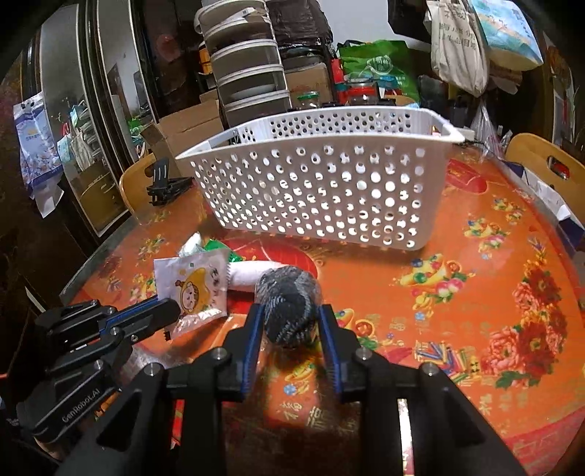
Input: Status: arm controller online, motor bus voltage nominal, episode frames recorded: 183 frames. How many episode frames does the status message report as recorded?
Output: 183 frames.
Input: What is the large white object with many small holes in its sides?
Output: It is a plastic basket.
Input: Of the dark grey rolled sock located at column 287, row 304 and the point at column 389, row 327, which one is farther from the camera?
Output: The point at column 389, row 327.
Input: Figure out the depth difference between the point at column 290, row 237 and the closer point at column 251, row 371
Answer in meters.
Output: About 0.196 m.
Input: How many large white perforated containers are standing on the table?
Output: One.
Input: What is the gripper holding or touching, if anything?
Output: The gripper appears to have a dark grey, rolled-up fabric item between the tips of its fingers.
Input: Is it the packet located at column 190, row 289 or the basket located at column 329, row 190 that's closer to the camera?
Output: The packet.
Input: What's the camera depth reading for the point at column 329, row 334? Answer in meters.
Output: About 0.096 m.
